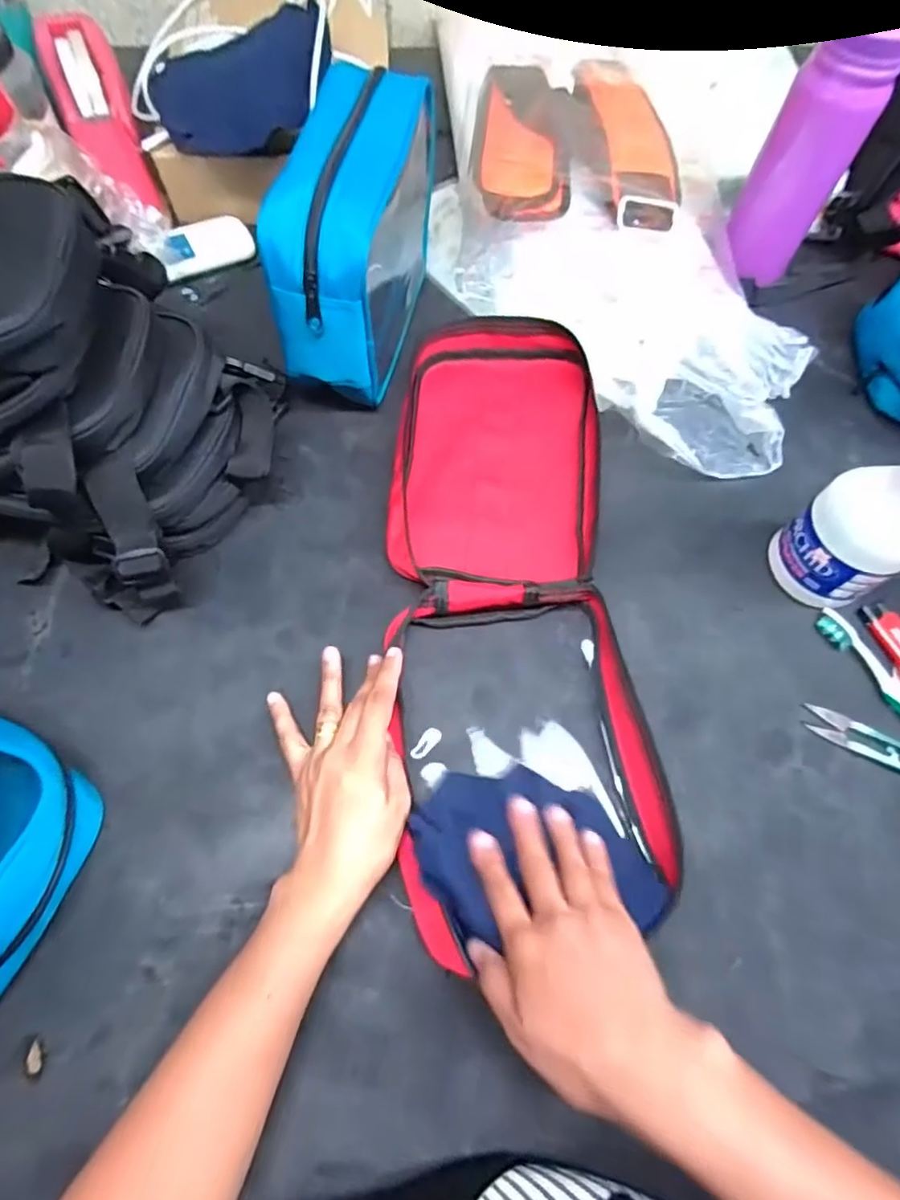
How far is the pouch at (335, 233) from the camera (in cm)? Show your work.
Endpoints: (375, 69), (320, 384)
Actual size ≈ 27.6 cm
Size in pixels = √((375 - 320)² + (384 - 69)²) = 320 px
Focal length ≈ 580 px
Depth = focal length · actual size / size in pixels = 580 · 27.6 / 320 = 50.0 cm
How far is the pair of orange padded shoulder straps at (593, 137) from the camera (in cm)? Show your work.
Endpoints: (470, 159), (676, 159)
Actual size ≈ 20.4 cm
Size in pixels = 676 - 470 = 206 px
Depth = focal length · actual size / size in pixels = 580 · 20.4 / 206 = 57.4 cm
